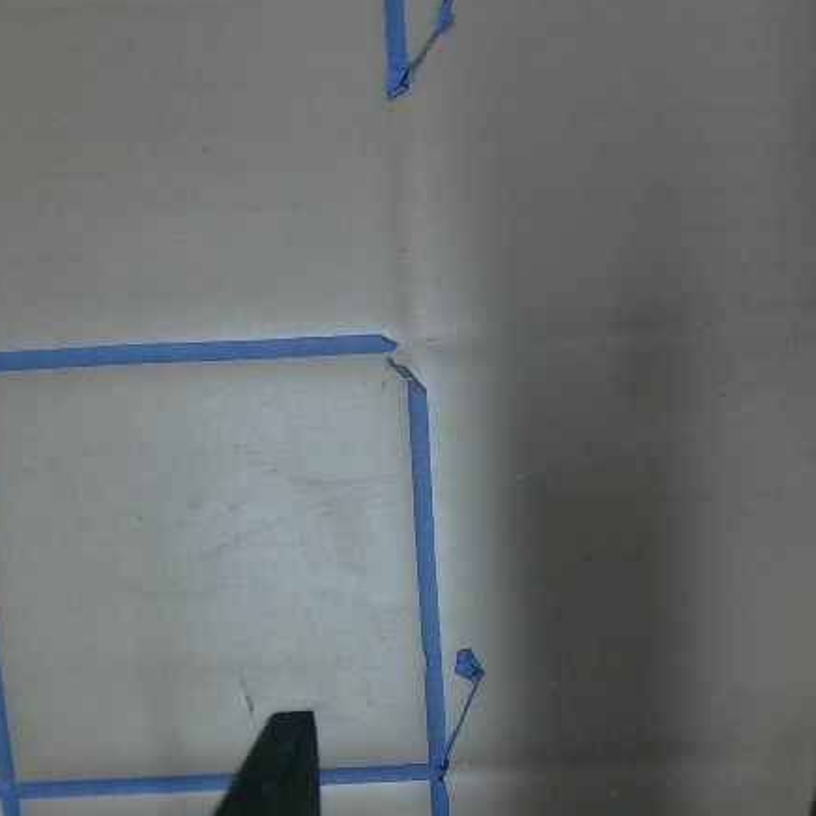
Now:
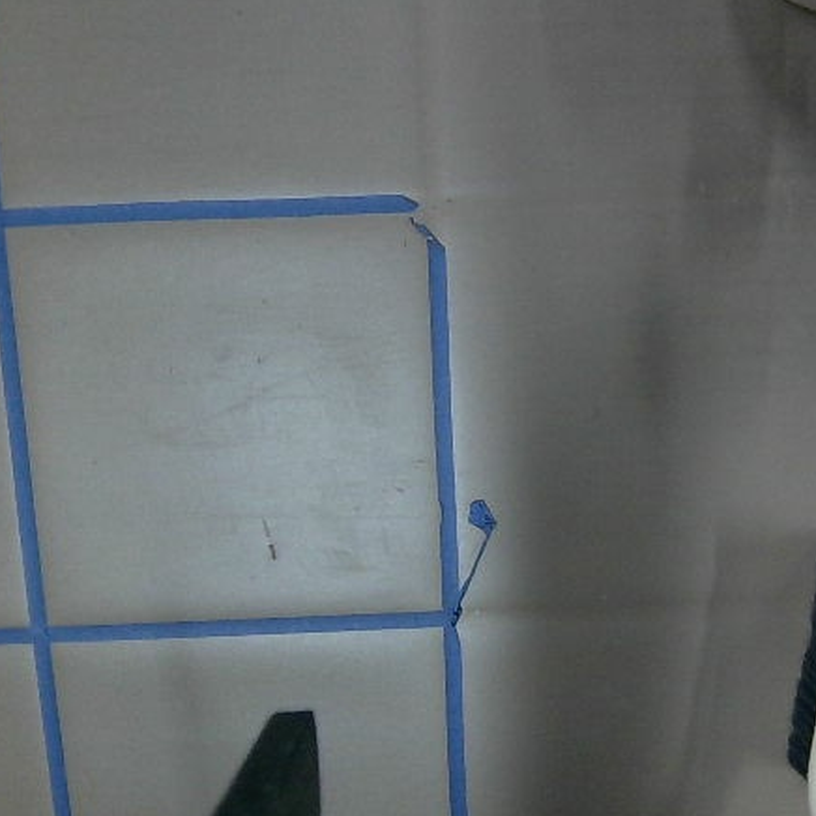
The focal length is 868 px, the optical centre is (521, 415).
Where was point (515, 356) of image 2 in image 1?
[502, 499]
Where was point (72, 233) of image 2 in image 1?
[34, 378]
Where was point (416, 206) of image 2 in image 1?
[395, 346]
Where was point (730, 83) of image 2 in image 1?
[725, 214]
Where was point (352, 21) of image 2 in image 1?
[325, 156]
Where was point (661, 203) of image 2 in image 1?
[653, 339]
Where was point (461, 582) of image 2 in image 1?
[448, 734]
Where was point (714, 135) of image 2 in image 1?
[708, 268]
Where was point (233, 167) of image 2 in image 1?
[201, 309]
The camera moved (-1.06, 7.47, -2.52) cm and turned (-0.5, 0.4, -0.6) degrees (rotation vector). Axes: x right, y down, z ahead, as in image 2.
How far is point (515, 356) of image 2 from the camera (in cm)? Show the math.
Same point in image 1: (502, 499)
Lens distortion: small
Corrected for the turn = (502, 499) rotated by (0.5, -0.4, 0.6) degrees = (495, 491)
Disparity in y = 491 - 356 = 135 px
Pixels from centre = 491 - 415 = 76 px
Depth = (focal length × move down - pixels from centre × move ahead) / disparity = (868 × 7.47 - 76 × (-2.52)) / 135 = (6483.96 - (-191.52)) / 135 = 6675.48 / 135 = 49.4 cm
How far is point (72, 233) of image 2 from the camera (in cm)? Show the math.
Same point in image 1: (34, 378)
Lens distortion: small
Corrected for the turn = (34, 378) rotated by (0.5, -0.4, 0.6) degrees = (26, 365)
Disparity in y = 365 - 233 = 132 px
Pixels from centre = 365 - 415 = -50 px
Depth = (focal length × move down - pixels from centre × move ahead) / disparity = (868 × 7.47 - (-50) × (-2.52)) / 132 = (6483.96 - 126) / 132 = 6357.96 / 132 = 48.2 cm
